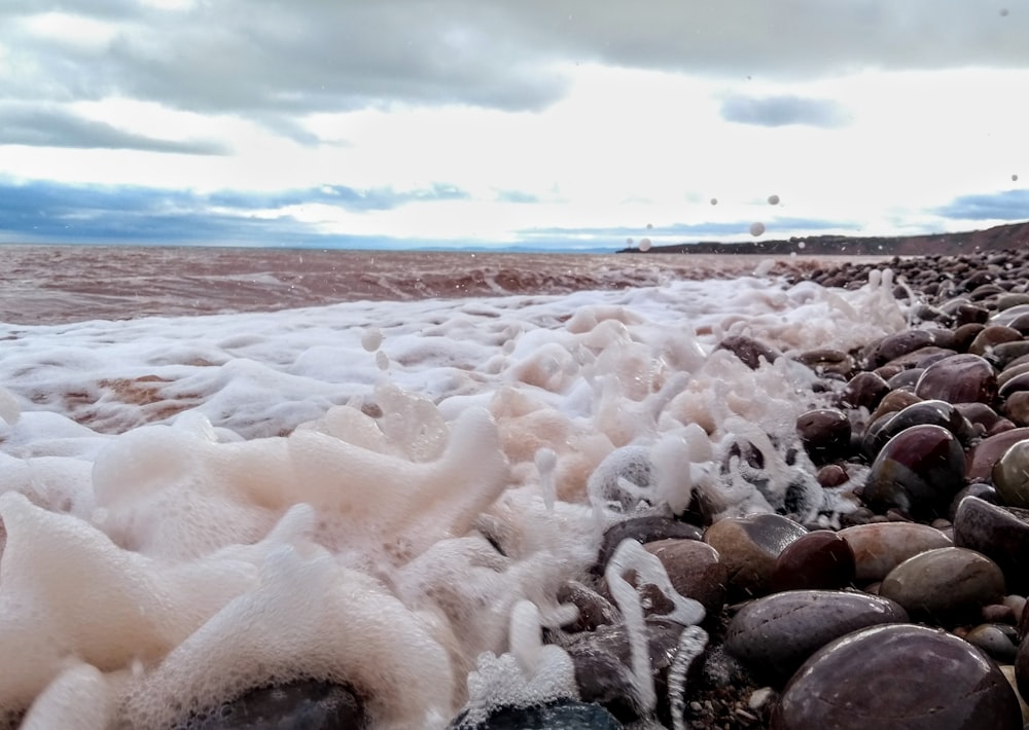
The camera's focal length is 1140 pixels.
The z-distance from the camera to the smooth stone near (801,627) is 75.8 cm.
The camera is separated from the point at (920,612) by 81.2 cm.
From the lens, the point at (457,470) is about 94.9 cm away.
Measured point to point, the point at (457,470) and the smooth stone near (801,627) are 31.8 cm apart.
